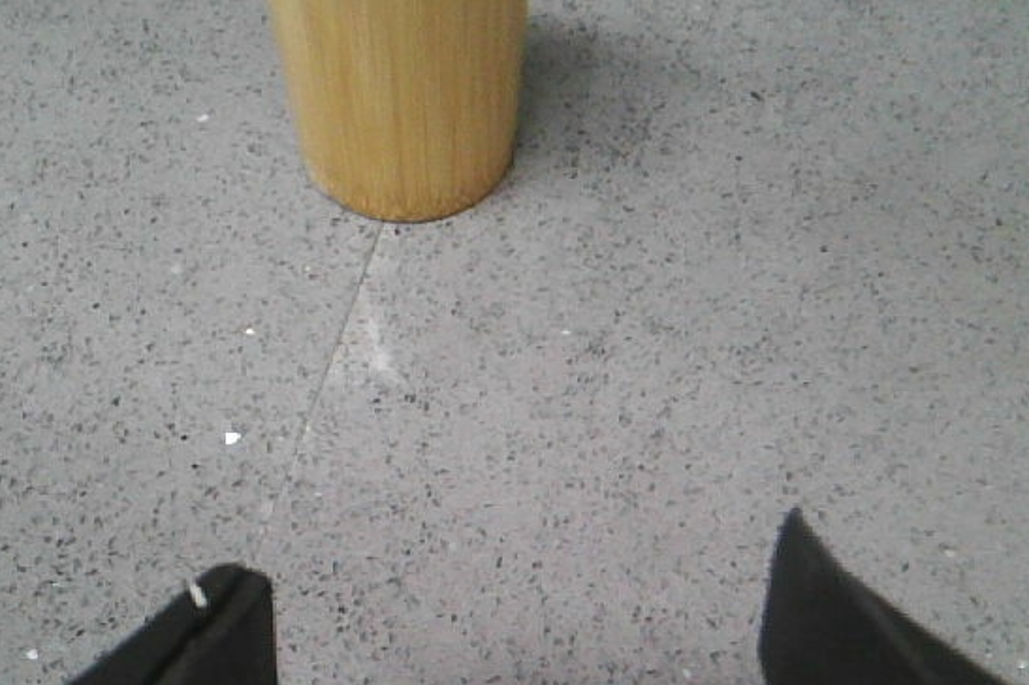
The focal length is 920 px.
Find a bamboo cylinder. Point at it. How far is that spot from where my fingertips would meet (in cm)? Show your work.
Where the fingertips would meet: pixel (520, 624), depth ≈ 11.7 cm
Bamboo cylinder: pixel (399, 32), depth ≈ 25.7 cm
Ahead = object depth - fingertip depth = 25.7 - 11.7 = 14.0 cm
Right of the fingertips ≈ -3.0 cm
Down from the fingertips ≈ -12.5 cm
Distance = √(ahead² + right² + down²) = √(14.0² + (-3.0)² + (-12.5)²) = 19.0 cm
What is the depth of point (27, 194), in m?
0.33
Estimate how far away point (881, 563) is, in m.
0.28
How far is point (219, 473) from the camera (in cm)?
28.3
